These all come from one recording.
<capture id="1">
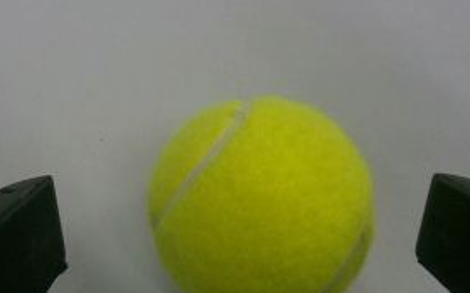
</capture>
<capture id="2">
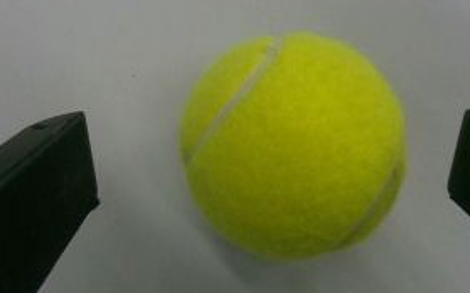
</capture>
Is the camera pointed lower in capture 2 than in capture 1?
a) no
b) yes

b

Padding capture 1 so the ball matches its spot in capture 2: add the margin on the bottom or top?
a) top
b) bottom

b

